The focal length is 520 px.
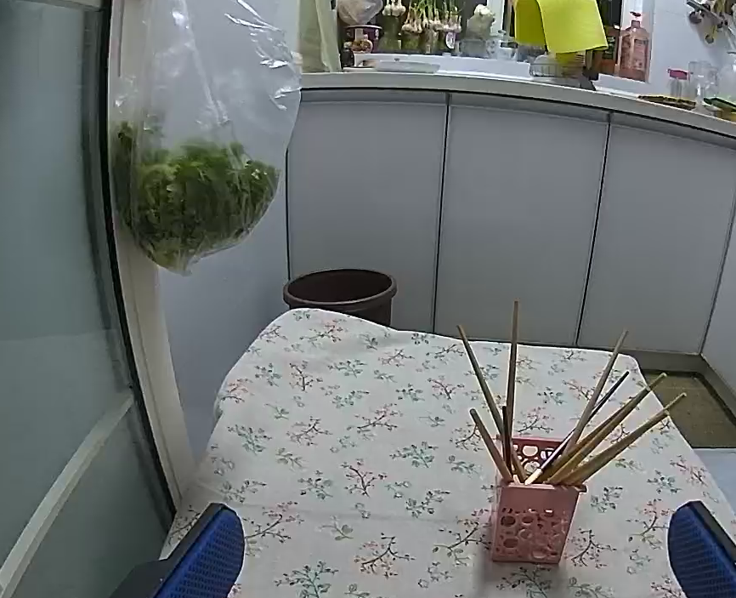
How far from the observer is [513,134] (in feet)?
3.921

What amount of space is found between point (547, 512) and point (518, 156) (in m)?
0.992

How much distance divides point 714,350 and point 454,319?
0.754m

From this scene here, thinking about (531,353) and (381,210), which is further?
(381,210)

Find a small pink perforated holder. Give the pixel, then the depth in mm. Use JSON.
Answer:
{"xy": [536, 521], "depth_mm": 407}

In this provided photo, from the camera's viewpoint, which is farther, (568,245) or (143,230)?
(568,245)

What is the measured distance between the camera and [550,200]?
1.237 meters

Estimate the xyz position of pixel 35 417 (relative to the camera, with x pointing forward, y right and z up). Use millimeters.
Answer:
(336, -260, -79)

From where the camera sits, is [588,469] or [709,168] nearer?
[588,469]

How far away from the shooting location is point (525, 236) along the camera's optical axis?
127.9 centimetres

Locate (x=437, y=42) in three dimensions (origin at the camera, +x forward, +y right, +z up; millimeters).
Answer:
(1659, 204, 898)

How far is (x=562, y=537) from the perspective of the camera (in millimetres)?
411

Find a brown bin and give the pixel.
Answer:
(341, 295)

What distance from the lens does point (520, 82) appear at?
1.136 metres

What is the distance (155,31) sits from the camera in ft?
1.259

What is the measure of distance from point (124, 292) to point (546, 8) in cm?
135.4

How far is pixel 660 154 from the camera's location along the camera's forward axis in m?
1.144

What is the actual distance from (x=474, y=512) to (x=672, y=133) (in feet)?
3.651

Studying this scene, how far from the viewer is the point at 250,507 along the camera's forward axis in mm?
505
